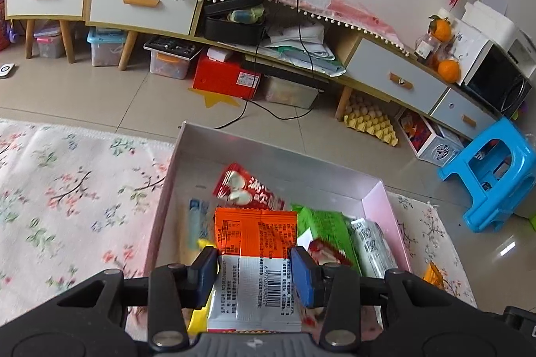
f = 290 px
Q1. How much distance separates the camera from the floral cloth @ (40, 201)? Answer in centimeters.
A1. 22.0 cm.

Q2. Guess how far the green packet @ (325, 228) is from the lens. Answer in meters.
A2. Looks like 0.258 m.

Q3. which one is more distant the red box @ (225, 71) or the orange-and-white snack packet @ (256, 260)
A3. That would be the red box.

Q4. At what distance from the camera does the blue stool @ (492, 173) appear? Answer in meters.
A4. Close to 1.182 m.

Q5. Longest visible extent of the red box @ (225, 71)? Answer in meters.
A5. Roughly 0.225 m.

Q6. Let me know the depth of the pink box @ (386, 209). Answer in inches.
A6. Its depth is about 12.6 in.

